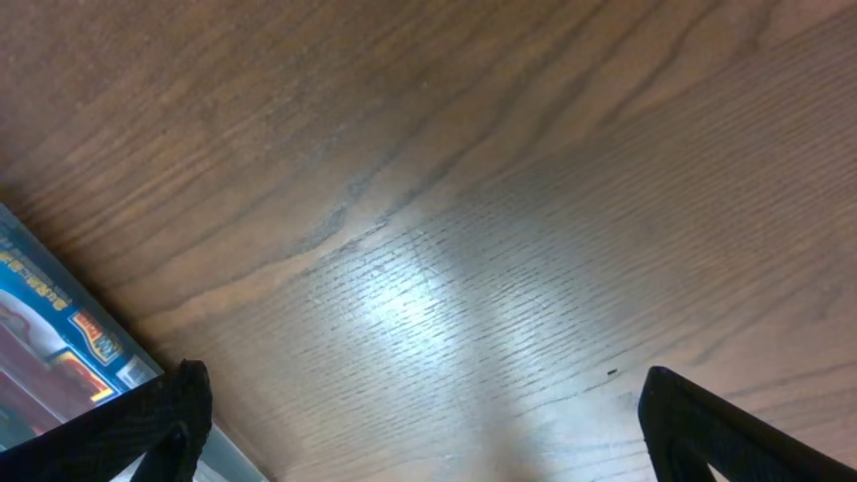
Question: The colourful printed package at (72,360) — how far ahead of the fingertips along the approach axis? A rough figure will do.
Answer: 0.12m.

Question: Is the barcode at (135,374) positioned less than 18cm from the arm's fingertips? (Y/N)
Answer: N.

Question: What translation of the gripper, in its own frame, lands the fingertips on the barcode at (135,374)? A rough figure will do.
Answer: Left by 0.17m, then down by 0.11m, then forward by 0.13m.

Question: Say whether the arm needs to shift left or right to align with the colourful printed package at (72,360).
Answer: Left.

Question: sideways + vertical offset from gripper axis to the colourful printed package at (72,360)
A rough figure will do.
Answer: Left by 0.20m, then down by 0.09m.

